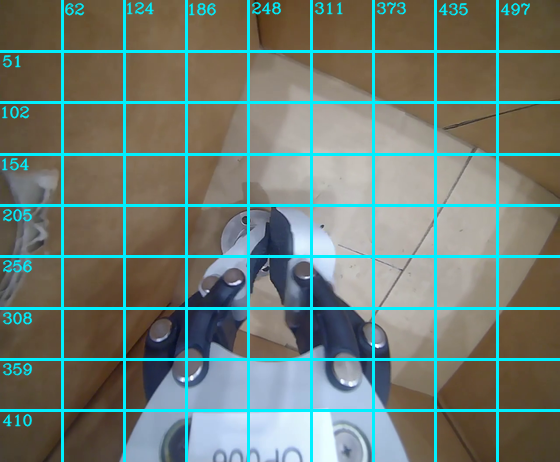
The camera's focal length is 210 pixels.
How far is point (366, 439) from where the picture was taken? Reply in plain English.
The z-distance from the camera to point (366, 439) is 5.0 cm.
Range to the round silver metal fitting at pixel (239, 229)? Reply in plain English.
The round silver metal fitting at pixel (239, 229) has a depth from the camera of 18.3 cm.
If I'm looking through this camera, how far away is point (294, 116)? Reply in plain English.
Point (294, 116) is at a depth of 16.6 cm.
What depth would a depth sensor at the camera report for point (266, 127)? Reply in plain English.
The depth of point (266, 127) is 16.8 cm.
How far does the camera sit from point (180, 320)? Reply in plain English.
The z-distance from the camera to point (180, 320) is 7.6 cm.
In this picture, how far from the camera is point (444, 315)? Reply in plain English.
The z-distance from the camera to point (444, 315) is 20.2 cm.
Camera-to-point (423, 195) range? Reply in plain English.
From where the picture was taken, point (423, 195) is about 17.8 cm away.
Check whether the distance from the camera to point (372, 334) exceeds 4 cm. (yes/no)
Yes
